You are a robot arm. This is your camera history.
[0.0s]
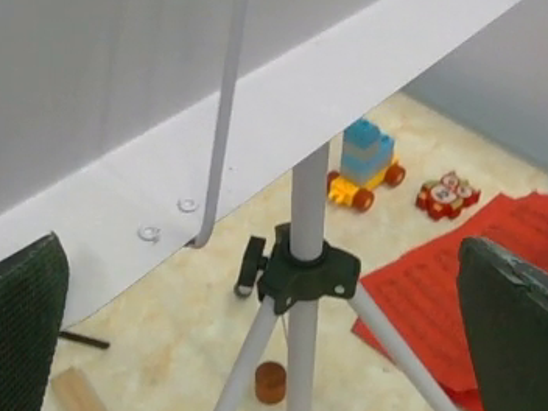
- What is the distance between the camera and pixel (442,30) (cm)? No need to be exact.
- About 25 cm.
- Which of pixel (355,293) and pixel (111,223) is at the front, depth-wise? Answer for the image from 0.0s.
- Pixel (111,223).
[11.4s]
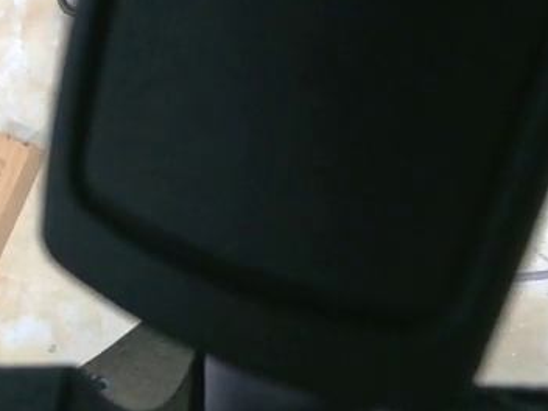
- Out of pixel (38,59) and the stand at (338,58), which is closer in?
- The stand at (338,58).
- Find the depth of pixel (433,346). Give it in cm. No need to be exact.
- About 4 cm.
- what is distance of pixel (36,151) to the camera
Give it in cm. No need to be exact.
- About 32 cm.
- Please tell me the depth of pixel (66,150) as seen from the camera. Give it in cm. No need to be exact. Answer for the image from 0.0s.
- About 17 cm.
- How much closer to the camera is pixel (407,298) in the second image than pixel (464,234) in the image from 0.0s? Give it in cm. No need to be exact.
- 75 cm.
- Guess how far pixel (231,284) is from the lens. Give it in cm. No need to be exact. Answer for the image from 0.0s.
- About 74 cm.
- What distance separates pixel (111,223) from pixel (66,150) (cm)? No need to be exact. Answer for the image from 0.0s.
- About 2 cm.
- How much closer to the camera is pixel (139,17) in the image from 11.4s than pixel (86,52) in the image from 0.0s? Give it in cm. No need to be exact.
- 11 cm.
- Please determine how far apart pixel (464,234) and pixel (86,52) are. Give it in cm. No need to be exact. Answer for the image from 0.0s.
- About 69 cm.
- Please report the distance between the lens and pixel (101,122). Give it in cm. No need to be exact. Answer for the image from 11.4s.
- About 5 cm.
